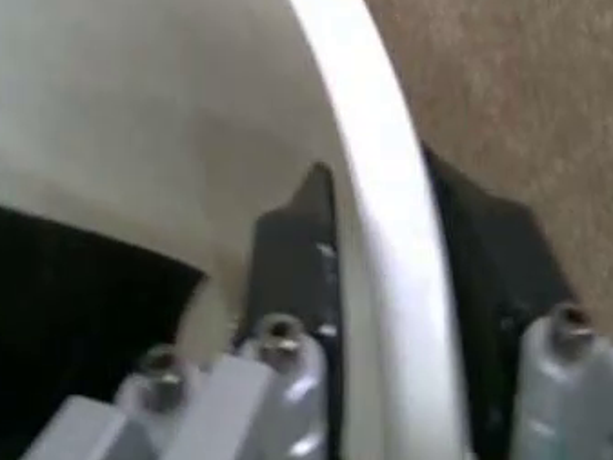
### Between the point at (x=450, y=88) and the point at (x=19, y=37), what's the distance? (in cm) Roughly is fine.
27

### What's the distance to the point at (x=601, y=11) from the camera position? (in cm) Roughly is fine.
35

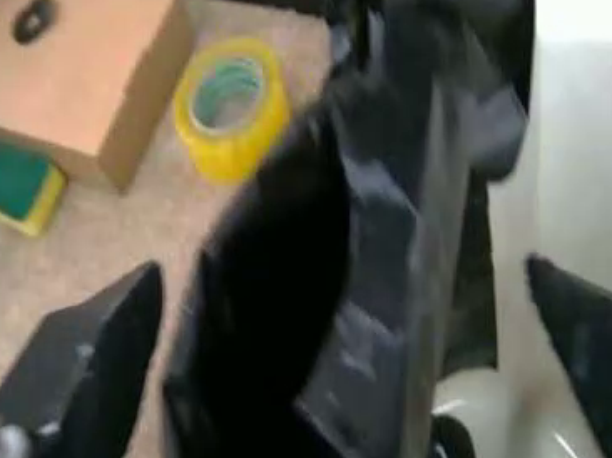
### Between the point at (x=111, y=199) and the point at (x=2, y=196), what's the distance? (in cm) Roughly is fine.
13

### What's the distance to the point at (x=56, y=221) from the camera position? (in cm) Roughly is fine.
61

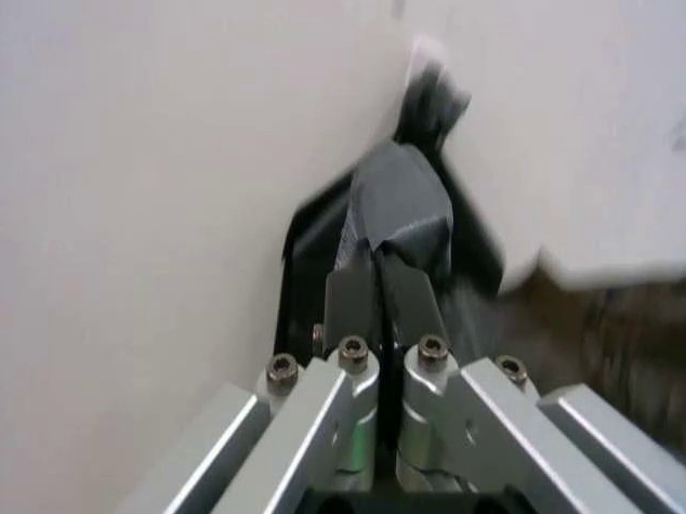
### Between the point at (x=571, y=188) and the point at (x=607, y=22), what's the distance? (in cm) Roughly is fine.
18

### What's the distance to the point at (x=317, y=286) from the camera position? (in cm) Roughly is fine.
41

